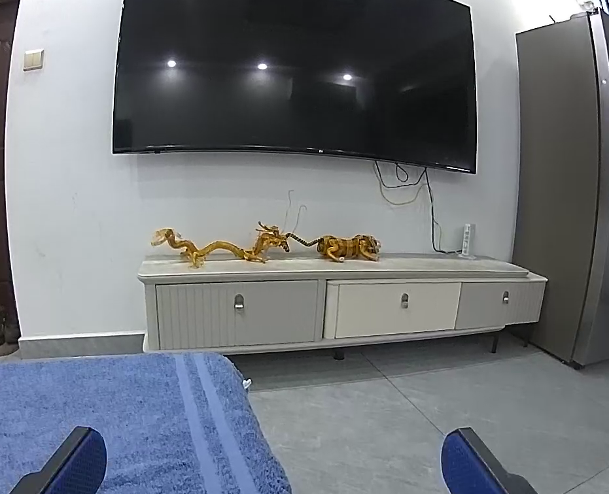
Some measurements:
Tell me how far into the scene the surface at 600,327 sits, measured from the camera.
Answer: approx. 1.51 m
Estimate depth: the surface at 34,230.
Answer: approx. 1.35 m
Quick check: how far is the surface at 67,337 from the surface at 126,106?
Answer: approx. 0.97 m
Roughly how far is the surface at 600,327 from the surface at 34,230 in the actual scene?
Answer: approx. 2.52 m
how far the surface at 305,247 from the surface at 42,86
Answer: approx. 1.28 m
